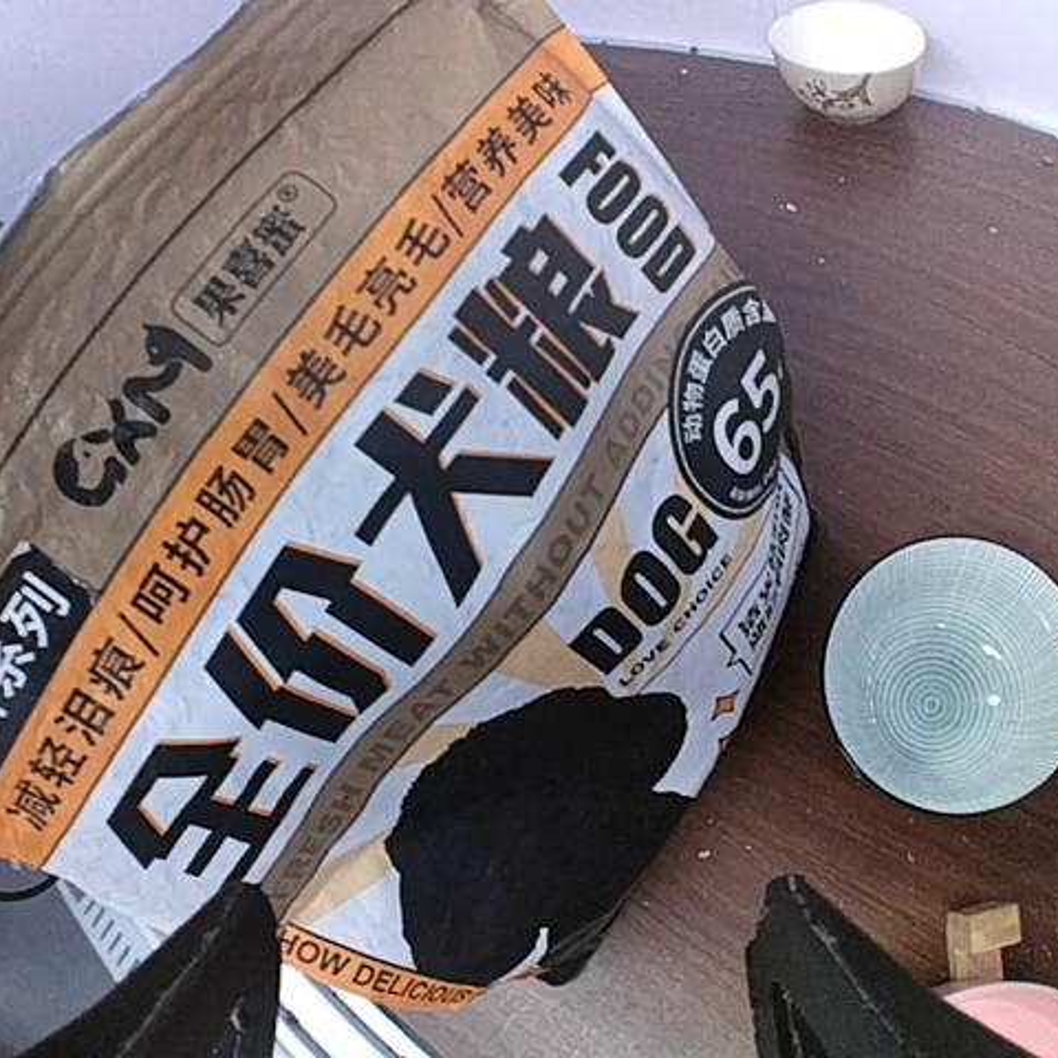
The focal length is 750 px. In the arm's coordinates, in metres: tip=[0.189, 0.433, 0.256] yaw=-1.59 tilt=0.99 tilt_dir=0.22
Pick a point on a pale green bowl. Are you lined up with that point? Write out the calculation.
Pale green bowl: at (957, 671)
Going straight down, the gripper lands at: (705, 913)
Offset right in the image ≈ 0.121 m
Offset up in the image ≈ 0.081 m
Image right, in the arm's axes = (cos(yaw), sin(yaw)) = (cos(-1.59), sin(-1.59)) = (-0.019, -1.000)
Image up, in the arm's axes = (-sin(yaw), cos(yaw)) = (1.000, -0.019)
Move = offset right × image right + offset up × image up = 0.121 × (-0.019, -1.000) + 0.081 × (1.000, -0.019) = (0.079, -0.123) m
New position = tip + move = (0.189, 0.433) + (0.079, -0.123) = (0.268, 0.310) m
Length of the move = √(0.079² + (-0.123)²) = 0.146 m
Lined up (within 0.02 m)? 0.146 ≥ 0.02, so no
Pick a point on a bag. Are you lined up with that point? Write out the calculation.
Bag: at (316, 523)
Going straight down, the gripper lands at: (705, 913)
Offset right in the image ≈ -0.046 m
Offset up in the image ≈ 0.078 m
Image right, in the arm's axes = (cos(yaw), sin(yaw)) = (cos(-1.59), sin(-1.59)) = (-0.019, -1.000)
Image up, in the arm's axes = (-sin(yaw), cos(yaw)) = (1.000, -0.019)
Move = offset right × image right + offset up × image up = -0.046 × (-0.019, -1.000) + 0.078 × (1.000, -0.019) = (0.079, 0.045) m
New position = tip + move = (0.189, 0.433) + (0.079, 0.045) = (0.268, 0.478) m
Length of the move = √(0.079² + 0.045²) = 0.091 m
Lined up (within 0.02 m)? 0.091 ≥ 0.02, so no
